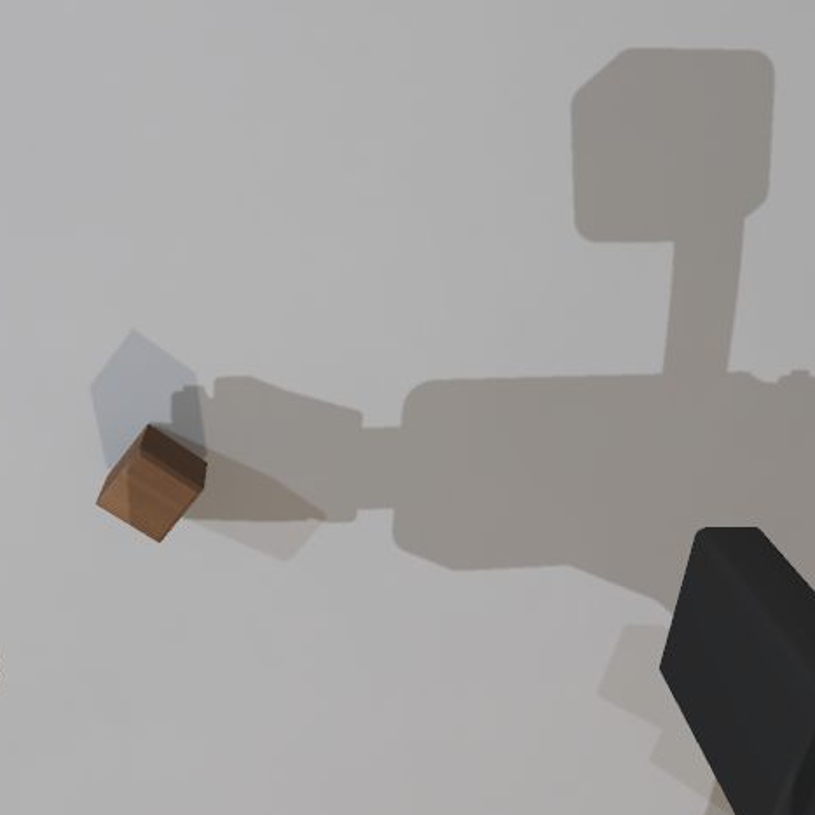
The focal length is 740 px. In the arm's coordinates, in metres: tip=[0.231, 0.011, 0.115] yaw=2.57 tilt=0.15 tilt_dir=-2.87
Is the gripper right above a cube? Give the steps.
Cube: at (154, 484)
Where the gripper would land: (296, 406)
Gap right in the image ≈ -0.033 m
Gap up in the image ≈ -0.012 m
Image right, in the arm's axes = (cos(yaw), sin(yaw)) = (cos(2.57), sin(2.57)) = (-0.841, 0.541)
Image up, in the arm's axes = (-sin(yaw), cos(yaw)) = (-0.541, -0.841)
Move = gap right × image right + gap up × image up = -0.033 × (-0.841, 0.541) + (-0.012) × (-0.541, -0.841) = (0.034, -0.008) m
Target = tip + move = (0.231, 0.011) + (0.034, -0.008) = (0.265, 0.003) m
Distance to move = √(0.034² + (-0.008)²) = 0.035 m
Lined up (within 0.02 m)? 0.035 ≥ 0.02, so no
